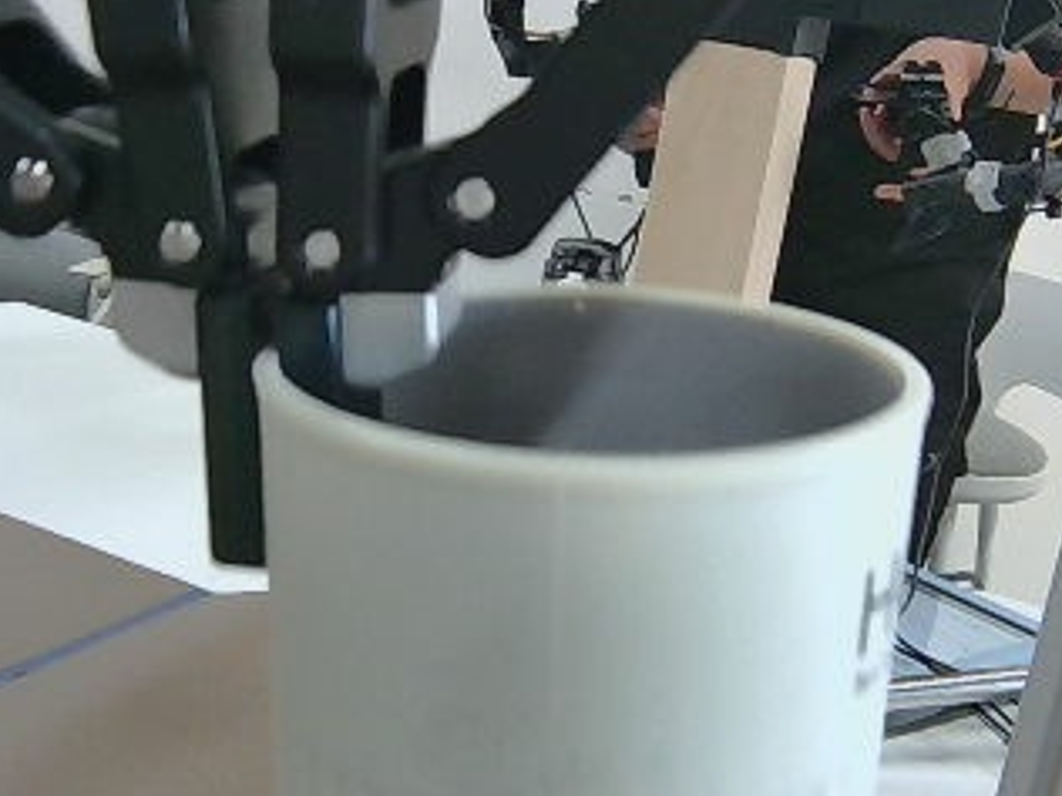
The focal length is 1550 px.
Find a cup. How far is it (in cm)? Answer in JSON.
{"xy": [589, 586], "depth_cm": 16.7}
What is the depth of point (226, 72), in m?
0.180
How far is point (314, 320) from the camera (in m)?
0.185
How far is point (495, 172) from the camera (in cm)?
17.9
